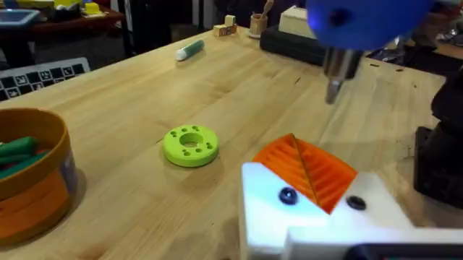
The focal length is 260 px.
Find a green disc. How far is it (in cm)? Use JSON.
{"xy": [190, 143], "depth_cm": 43.8}
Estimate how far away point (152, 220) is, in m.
0.32
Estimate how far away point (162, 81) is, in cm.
62.3
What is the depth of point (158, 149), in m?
0.43
